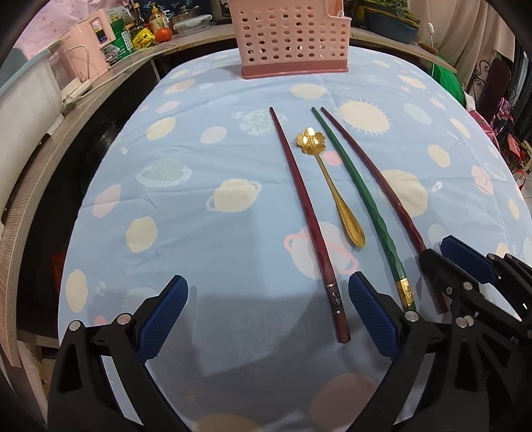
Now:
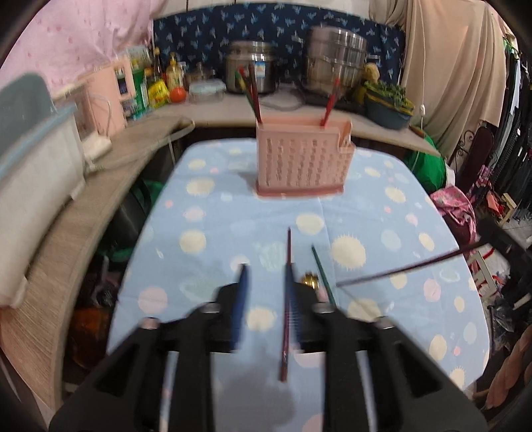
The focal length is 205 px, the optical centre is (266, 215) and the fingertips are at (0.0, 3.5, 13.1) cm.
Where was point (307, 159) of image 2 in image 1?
[293, 27]
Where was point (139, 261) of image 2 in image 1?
[102, 167]
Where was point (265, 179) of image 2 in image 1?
[247, 57]
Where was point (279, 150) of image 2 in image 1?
[257, 20]
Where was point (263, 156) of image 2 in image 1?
[239, 28]
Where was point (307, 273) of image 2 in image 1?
[307, 130]
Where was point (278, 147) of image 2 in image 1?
[255, 17]
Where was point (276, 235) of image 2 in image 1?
[263, 103]
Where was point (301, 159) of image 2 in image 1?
[286, 28]
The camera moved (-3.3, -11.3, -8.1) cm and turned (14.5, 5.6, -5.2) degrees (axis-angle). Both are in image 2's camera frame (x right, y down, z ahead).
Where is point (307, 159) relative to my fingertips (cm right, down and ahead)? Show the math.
In image 1: (293, 27)
Lens distortion: too large to triangulate
Estimated depth ≈ 34.3 cm
Right of the camera ≈ 7.1 cm
Down from the camera ≈ -9.7 cm
From the fingertips = (right, down, depth) - fingertips = (7.1, -9.7, 34.3) - (0.0, 3.5, 13.1) = (7.1, -13.2, 21.2) cm
Between the fingers? no
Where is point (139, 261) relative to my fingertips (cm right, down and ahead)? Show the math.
In image 1: (102, 167)
Lens distortion: too large to triangulate
Estimated depth ≈ 28.2 cm
Right of the camera ≈ -20.8 cm
Down from the camera ≈ 7.6 cm
From the fingertips = (right, down, depth) - fingertips = (-20.8, 7.6, 28.2) - (0.0, 3.5, 13.1) = (-20.8, 4.1, 15.1) cm
Between the fingers? no
